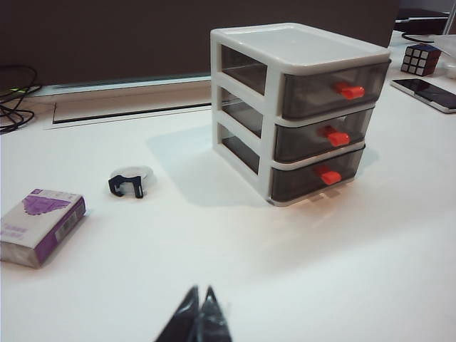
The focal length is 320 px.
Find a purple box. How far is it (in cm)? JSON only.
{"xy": [40, 225], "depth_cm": 28.9}
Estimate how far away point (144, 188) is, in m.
0.380
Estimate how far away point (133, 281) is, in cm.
27.4
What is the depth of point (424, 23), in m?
1.220
